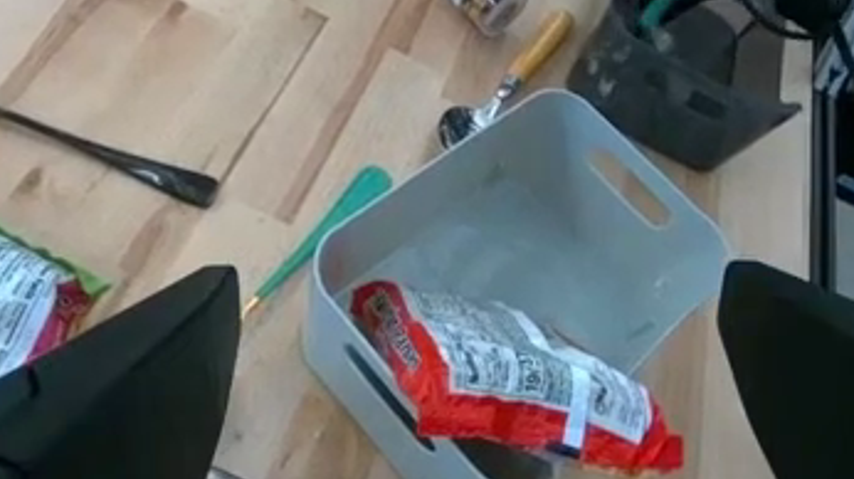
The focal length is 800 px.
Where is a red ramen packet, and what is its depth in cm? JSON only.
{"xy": [504, 386], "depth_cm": 30.3}
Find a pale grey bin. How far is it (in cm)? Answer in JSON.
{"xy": [509, 225], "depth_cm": 47.2}
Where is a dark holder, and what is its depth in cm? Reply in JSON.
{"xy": [679, 95], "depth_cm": 50.3}
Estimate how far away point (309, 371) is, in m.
0.392
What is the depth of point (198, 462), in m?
0.093
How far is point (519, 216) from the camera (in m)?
0.477
